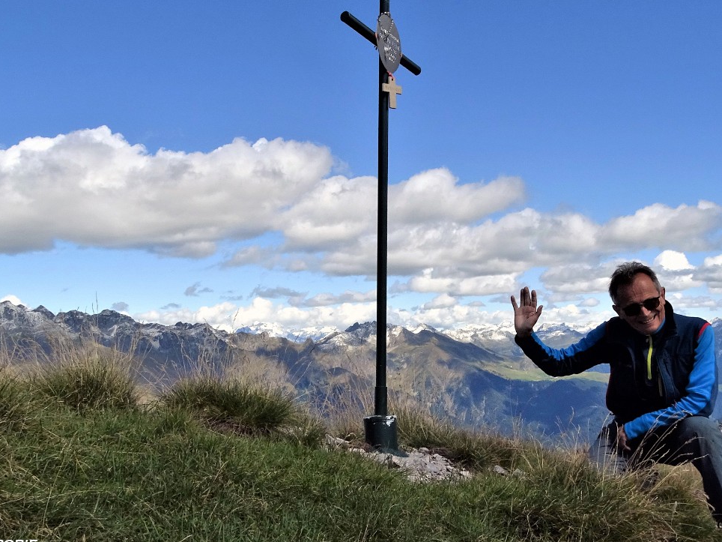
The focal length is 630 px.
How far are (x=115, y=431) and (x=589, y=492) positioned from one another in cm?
352

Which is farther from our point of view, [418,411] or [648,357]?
[418,411]

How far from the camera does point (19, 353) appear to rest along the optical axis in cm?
661

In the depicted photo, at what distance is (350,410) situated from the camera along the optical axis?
8.14 m

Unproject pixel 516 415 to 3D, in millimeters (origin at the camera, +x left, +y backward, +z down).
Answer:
(-1887, -7652, 1754)

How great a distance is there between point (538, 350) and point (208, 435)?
2.79m

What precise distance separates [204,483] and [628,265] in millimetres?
3679

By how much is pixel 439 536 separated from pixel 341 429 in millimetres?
3941

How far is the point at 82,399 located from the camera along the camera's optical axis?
5.94m

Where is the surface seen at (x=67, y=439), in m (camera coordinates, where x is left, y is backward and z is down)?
(1.96, -4.30, 1.13)

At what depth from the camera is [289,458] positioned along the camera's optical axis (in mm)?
4911

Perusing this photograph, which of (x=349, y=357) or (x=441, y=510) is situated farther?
(x=349, y=357)

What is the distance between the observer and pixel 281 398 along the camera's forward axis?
6.90m

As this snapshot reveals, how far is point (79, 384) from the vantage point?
610cm

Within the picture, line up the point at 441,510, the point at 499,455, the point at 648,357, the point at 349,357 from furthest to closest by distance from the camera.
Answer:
1. the point at 349,357
2. the point at 499,455
3. the point at 648,357
4. the point at 441,510

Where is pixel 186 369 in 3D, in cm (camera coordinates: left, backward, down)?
(200, -733, 113)

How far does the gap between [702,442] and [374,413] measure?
3.56 meters

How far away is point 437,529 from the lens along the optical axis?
3.78 m

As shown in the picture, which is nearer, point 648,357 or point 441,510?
point 441,510

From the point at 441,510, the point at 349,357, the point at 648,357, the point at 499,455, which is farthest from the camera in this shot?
the point at 349,357

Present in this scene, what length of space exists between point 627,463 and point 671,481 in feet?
2.16

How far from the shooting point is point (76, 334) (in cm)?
726

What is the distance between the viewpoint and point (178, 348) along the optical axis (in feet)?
26.5
